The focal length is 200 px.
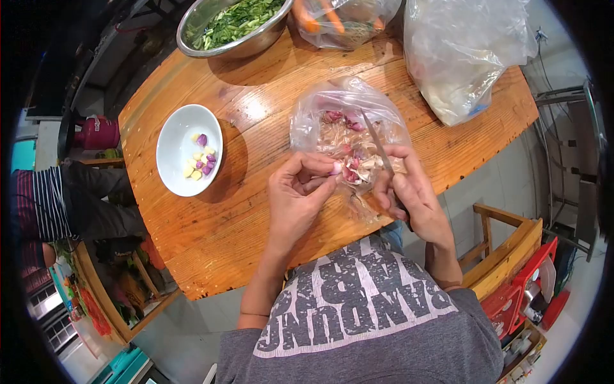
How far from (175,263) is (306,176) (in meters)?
0.39

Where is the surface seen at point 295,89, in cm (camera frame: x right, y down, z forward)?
(-2.8, -17.7, 30.3)

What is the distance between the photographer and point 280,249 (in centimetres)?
23.7

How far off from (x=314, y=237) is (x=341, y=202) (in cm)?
7.6

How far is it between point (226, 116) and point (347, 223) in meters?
0.29

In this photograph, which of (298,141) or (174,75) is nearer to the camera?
(298,141)

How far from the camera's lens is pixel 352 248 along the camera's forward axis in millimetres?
307

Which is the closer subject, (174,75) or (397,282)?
(397,282)

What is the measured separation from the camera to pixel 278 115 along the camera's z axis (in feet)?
1.02

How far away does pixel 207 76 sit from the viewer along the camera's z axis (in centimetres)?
30.6

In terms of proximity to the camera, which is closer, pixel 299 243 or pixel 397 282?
pixel 397 282

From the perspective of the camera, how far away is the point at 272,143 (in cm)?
31.9

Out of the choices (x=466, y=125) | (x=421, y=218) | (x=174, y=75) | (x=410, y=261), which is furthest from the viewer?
(x=174, y=75)

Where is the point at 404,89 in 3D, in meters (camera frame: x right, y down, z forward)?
(0.166, -0.186, 0.288)

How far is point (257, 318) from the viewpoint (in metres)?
0.27

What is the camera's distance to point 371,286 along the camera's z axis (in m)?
0.21

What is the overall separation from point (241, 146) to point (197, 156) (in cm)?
8.6

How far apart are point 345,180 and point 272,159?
12.6 cm

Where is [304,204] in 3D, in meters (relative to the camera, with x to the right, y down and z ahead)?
(-0.008, 0.013, 0.224)

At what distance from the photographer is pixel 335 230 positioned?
33.1cm

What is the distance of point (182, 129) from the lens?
0.946ft

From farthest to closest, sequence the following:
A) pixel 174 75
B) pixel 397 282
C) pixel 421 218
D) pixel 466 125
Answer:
pixel 174 75, pixel 466 125, pixel 397 282, pixel 421 218

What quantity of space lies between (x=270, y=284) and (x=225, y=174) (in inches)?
8.07
